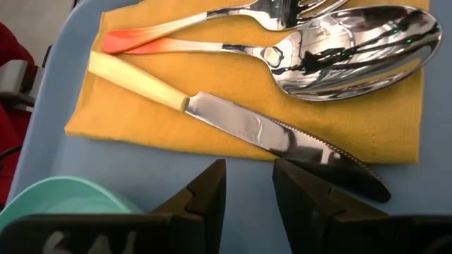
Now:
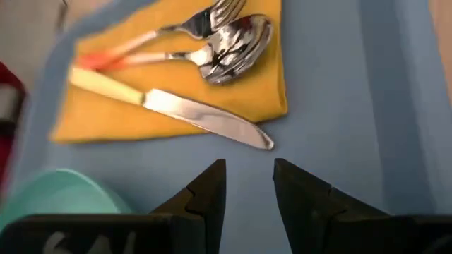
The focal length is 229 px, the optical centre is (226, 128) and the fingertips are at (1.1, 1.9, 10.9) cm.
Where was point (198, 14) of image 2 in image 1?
out of view
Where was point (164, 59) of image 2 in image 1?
[221, 52]
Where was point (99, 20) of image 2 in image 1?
out of view
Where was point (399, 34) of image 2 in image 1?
out of view
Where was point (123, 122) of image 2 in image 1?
[156, 127]
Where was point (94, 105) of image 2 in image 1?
[120, 99]
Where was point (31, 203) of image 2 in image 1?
[33, 206]
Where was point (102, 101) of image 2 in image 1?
[130, 95]
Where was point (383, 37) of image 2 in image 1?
out of view
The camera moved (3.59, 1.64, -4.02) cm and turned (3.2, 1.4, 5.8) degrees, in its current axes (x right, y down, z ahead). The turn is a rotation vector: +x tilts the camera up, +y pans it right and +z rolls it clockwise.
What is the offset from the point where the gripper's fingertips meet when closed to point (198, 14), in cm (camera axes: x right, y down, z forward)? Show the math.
Match in image 1: out of view, so can't triangulate
Estimated depth: about 16.0 cm
Right of the camera = (x - centre x) * depth / focal length = (198 - 226) * 16.0 / 229 = -2.0 cm
Down from the camera = (y - centre y) * depth / focal length = (14 - 128) * 16.0 / 229 = -8.0 cm
Offset = (right, down, depth) - fingertips = (-2.0, -8.0, 16.0) - (1.1, 1.9, 10.9) = (-3.1, -9.9, 5.1) cm
Between the fingers? no
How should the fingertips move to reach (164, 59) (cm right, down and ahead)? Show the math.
Match in image 1: (221, 52)
Lens distortion: small
Without the rotation = (221, 52) rotated by (-3.2, -1.4, -5.8) degrees = (209, 67)
Parallax in x = 209 - 164 = 45 px
Pixels from centre = 209 - 226 = -17 px
Depth = (focal length * move right - pixels from centre * move ahead) / parallax = (229 * 3.59 - (-17) * (-4.02)) / 45 = (822.11 - 68.34) / 45 = 753.77 / 45 = 16.8 cm
Right of the camera = (x - centre x) * depth / focal length = (164 - 226) * 16.8 / 229 = -4.5 cm
Down from the camera = (y - centre y) * depth / focal length = (59 - 128) * 16.8 / 229 = -5.1 cm
Offset = (right, down, depth) - fingertips = (-4.5, -5.1, 16.8) - (1.1, 1.9, 10.9) = (-5.6, -7.0, 5.9) cm
Between the fingers? no
